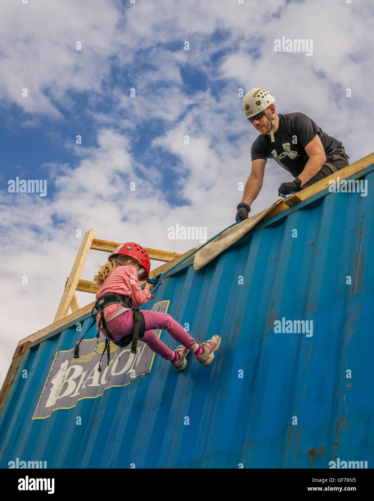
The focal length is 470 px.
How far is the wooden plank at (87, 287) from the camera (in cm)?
775.8
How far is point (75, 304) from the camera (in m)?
7.469
